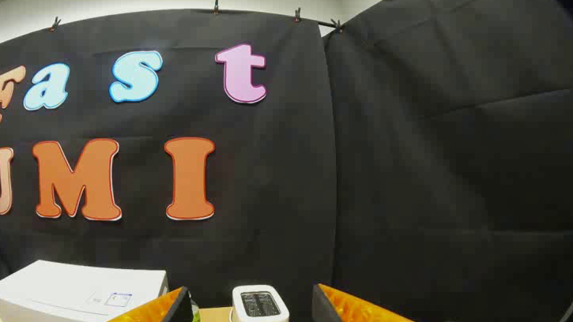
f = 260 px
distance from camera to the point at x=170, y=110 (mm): 772
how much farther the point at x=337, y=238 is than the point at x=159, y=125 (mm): 218
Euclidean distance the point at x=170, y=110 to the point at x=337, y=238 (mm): 844
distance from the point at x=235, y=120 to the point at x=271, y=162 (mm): 215
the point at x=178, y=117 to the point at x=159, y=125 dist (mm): 73
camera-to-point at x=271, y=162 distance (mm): 896
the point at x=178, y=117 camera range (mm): 785
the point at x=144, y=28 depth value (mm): 755
